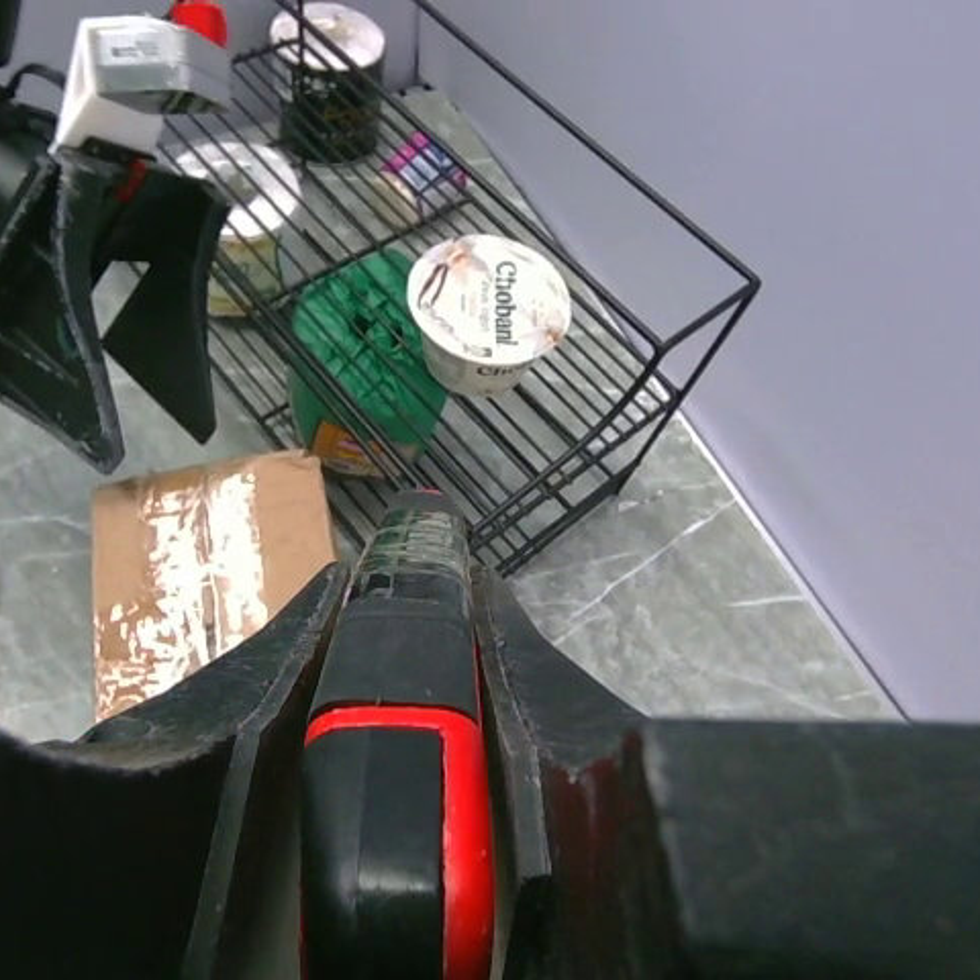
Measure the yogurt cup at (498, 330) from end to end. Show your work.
True size ≈ 9.4 cm
Opposite edges: (470, 236), (515, 385)
Size in pixels = √((515 − 470)² + (385 − 236)²) = 156 px
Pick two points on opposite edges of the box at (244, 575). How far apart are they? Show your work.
True size ≈ 10.1 cm
Opposite edges: (95, 602), (334, 559)
Size in pixels = √((334 − 95)² + (602 − 559)²) = 243 px
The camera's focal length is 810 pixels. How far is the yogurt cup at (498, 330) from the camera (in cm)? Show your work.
Distance from the camera = focal length × true size / size in pixels = 810 × 9.4 / 156 = 48.8 cm
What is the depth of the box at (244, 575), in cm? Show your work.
Distance from the camera = focal length × true size / size in pixels = 810 × 10.1 / 243 = 33.7 cm
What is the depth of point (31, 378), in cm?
33.1
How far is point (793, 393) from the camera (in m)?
0.584
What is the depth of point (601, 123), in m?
0.653
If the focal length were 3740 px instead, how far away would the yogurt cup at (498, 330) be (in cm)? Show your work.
Distance from the camera = focal length × true size / size in pixels = 3740 × 9.4 / 156 = 225.4 cm
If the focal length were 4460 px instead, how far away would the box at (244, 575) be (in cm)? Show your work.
Distance from the camera = focal length × true size / size in pixels = 4460 × 10.1 / 243 = 185.4 cm
